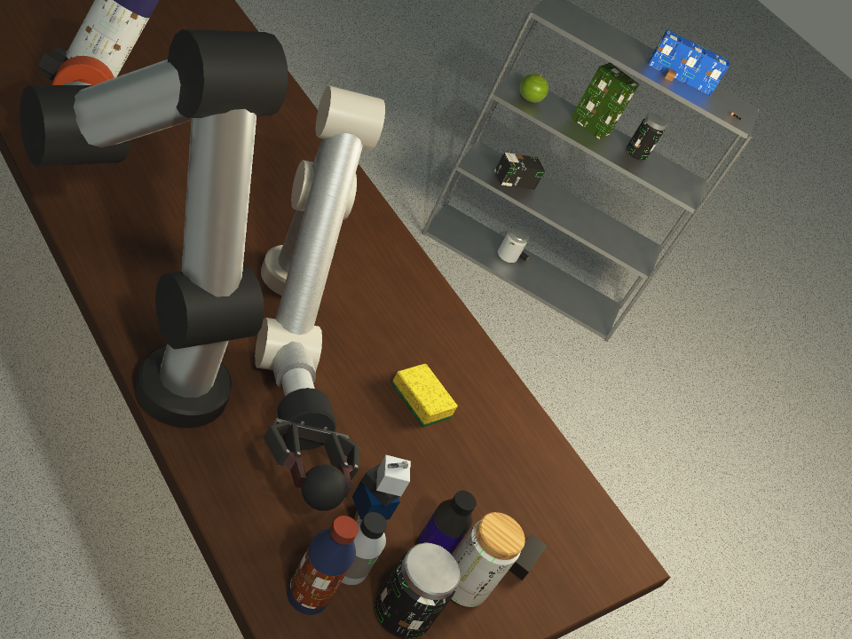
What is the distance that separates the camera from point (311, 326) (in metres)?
1.451

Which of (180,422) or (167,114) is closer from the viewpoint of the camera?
(167,114)

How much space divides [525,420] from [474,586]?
15.11 inches

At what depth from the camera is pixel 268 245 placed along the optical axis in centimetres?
167.3

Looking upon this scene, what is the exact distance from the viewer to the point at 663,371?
2955 mm

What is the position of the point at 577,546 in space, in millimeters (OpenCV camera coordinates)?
(218, 327, 1463)

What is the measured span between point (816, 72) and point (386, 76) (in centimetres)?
272.9

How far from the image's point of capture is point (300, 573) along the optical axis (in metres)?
1.198

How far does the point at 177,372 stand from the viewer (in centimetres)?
131.7

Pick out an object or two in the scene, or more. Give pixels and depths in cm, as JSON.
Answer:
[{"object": "jar", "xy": [486, 557], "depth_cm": 124.6}]

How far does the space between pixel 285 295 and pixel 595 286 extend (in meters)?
1.840

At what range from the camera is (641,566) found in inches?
58.30

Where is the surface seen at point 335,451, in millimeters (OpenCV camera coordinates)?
(-118, 171, 1314)

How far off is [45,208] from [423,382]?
0.634 m

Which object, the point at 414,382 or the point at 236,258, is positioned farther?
the point at 414,382

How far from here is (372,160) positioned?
3163 millimetres

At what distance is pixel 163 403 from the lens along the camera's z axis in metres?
1.325

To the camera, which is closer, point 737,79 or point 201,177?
point 201,177
